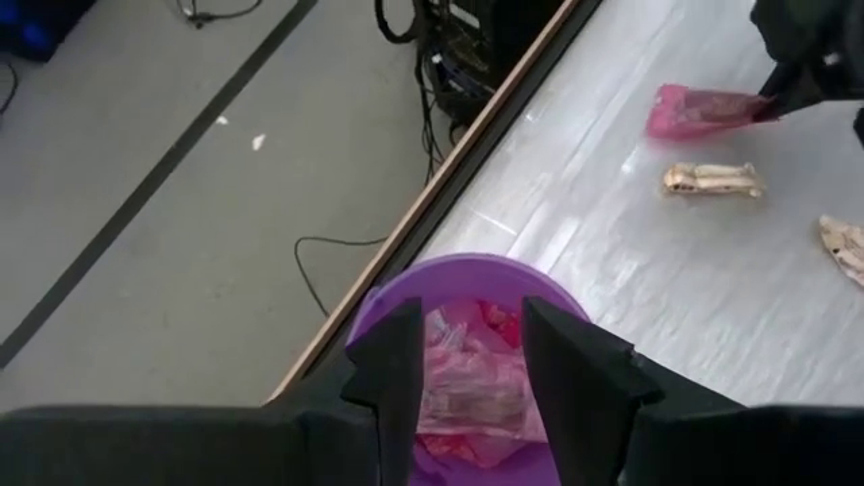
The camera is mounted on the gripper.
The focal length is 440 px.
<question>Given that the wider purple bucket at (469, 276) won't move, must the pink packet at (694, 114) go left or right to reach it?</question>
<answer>left</answer>
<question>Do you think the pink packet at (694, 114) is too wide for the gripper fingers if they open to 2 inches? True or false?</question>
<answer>false</answer>
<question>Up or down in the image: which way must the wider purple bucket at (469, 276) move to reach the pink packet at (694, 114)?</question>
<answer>up</answer>
